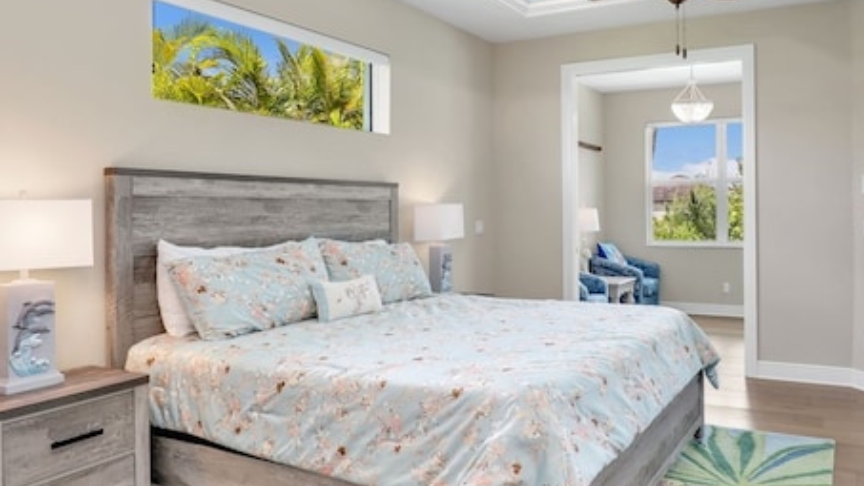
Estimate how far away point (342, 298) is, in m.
3.441
